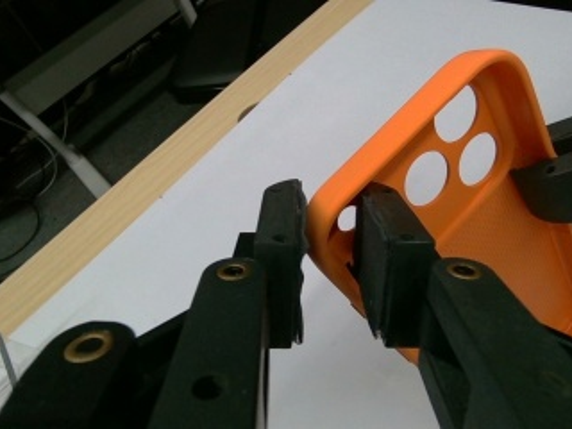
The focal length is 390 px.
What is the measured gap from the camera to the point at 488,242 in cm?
12.5

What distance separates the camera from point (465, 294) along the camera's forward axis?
0.063 meters

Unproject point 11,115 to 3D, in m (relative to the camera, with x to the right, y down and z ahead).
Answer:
(-1.036, -0.376, 1.502)

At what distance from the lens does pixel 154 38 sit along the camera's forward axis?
2.003 m

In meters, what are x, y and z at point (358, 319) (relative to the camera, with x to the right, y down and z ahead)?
(0.051, 0.073, 0.268)

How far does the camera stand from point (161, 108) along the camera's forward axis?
5.476 feet

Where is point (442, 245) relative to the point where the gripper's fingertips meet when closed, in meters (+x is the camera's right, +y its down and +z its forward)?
(0.034, 0.008, 0.007)

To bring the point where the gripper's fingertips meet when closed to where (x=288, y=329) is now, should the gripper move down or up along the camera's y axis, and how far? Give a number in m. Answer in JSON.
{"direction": "down", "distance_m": 0.022}

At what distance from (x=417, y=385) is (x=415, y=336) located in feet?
0.593

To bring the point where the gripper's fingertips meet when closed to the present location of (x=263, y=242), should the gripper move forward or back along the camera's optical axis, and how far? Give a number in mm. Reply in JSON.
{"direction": "back", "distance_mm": 32}

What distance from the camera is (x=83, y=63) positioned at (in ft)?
4.803

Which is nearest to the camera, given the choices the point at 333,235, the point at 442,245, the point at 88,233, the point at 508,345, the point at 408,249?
the point at 508,345

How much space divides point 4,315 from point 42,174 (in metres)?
1.468

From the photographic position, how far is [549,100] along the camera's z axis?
0.320m

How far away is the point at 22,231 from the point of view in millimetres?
1481

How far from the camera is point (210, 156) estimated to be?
0.411 meters

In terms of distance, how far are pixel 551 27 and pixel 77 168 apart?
1596mm

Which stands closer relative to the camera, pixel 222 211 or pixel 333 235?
pixel 333 235

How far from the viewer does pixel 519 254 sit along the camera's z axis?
13.4 cm

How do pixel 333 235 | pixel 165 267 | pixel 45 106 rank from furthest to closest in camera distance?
pixel 45 106 → pixel 165 267 → pixel 333 235

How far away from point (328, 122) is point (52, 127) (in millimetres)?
1616

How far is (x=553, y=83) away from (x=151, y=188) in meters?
0.413

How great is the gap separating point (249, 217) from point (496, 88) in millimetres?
264

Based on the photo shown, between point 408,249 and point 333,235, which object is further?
point 333,235

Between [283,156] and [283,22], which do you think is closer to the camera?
[283,156]

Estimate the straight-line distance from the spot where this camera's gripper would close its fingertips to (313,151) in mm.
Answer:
267

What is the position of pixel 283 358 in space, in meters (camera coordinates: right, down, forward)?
(-0.002, 0.100, 0.269)
